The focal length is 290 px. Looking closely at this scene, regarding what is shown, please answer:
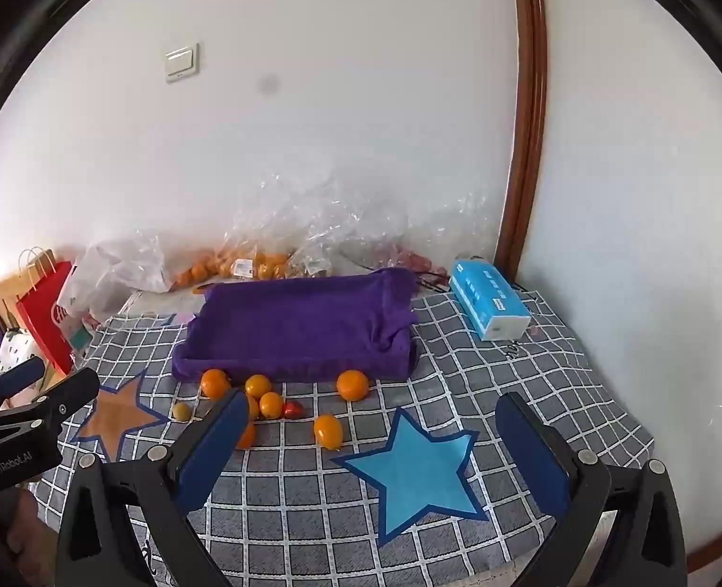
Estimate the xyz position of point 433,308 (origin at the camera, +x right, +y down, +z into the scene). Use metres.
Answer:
(0.128, 0.026, 0.505)

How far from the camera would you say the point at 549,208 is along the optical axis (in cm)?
54.8

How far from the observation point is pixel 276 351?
42.0cm

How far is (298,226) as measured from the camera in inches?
23.52

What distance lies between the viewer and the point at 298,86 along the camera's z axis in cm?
49.4

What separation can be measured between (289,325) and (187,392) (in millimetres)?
200

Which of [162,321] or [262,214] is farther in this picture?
[262,214]

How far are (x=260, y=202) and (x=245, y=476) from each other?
50.0 centimetres

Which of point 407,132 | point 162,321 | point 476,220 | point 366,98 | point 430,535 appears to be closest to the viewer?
point 430,535

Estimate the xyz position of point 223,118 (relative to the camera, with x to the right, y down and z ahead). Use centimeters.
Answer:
(-30.5, -39.0, 50.8)

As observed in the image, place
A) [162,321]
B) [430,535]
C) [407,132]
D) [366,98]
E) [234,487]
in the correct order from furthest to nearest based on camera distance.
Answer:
[407,132] → [366,98] → [162,321] → [234,487] → [430,535]

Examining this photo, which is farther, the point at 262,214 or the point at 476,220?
the point at 476,220

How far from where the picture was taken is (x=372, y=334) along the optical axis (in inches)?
17.52

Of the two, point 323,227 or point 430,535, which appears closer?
point 430,535

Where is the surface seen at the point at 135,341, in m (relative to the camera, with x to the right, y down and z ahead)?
(-0.428, 0.084, 0.425)

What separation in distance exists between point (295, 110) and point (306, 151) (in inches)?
3.85

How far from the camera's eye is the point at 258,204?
56.1 cm

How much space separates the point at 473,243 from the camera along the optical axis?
634mm

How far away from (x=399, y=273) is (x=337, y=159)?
0.952 ft

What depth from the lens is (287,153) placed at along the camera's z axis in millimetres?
573

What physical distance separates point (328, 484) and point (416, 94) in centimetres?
70.3

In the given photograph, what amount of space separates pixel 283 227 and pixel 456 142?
17.16 inches

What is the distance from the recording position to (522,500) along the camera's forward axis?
219mm
